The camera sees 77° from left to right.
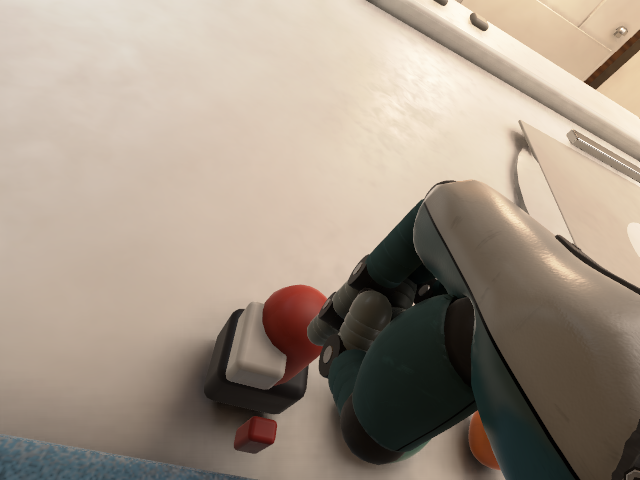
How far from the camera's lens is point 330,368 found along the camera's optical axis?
147 mm

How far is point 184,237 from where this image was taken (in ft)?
1.128

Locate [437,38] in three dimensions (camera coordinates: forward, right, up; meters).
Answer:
(0.969, 0.285, 0.490)

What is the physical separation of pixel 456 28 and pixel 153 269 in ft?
3.111

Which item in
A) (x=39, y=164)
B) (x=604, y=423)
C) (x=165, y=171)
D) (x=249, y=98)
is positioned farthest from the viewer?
(x=249, y=98)

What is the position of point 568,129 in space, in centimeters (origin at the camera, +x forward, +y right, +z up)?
(105.3, 65.6, 29.2)

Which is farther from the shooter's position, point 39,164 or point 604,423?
point 39,164

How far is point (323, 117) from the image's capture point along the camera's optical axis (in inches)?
21.77

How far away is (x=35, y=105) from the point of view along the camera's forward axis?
1.160 ft

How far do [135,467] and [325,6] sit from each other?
2.734ft

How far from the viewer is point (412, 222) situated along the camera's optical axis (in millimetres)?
144

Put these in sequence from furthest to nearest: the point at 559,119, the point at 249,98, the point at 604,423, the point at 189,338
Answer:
the point at 559,119
the point at 249,98
the point at 189,338
the point at 604,423

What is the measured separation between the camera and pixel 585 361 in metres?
0.067

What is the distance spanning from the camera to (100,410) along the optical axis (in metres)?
0.246

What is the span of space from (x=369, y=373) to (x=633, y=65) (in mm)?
3306

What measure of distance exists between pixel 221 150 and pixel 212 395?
0.259 meters

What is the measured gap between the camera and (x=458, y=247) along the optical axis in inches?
4.20

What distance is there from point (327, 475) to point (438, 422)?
222 mm

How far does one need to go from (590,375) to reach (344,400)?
0.260ft

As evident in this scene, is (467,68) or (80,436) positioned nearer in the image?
(80,436)

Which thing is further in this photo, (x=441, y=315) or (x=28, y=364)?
(x=28, y=364)

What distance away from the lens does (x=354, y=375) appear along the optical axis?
0.134 metres

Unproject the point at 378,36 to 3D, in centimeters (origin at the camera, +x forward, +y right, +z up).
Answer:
(82.6, 12.1, 42.1)
